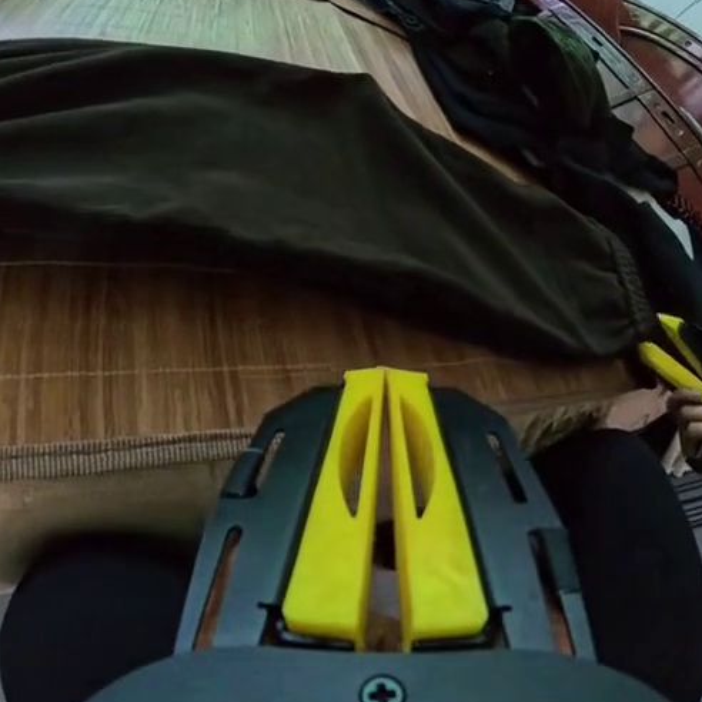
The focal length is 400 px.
**Question:** how far the spot at pixel (230, 187) from the spot at pixel (520, 156)
A: 23.8 centimetres
B: 58.8 centimetres
C: 37.4 centimetres
D: 92.5 centimetres
**Answer:** B

**Question:** Which object, the spot at pixel (230, 187) or the spot at pixel (298, 661), has more distance to the camera?
A: the spot at pixel (298, 661)
B: the spot at pixel (230, 187)
**Answer:** B

**Question:** How much distance lies between the spot at pixel (140, 62) and the spot at pixel (164, 314), point to point?
A: 13.7 centimetres
B: 24.6 centimetres
C: 7.7 centimetres
D: 4.3 centimetres
**Answer:** B

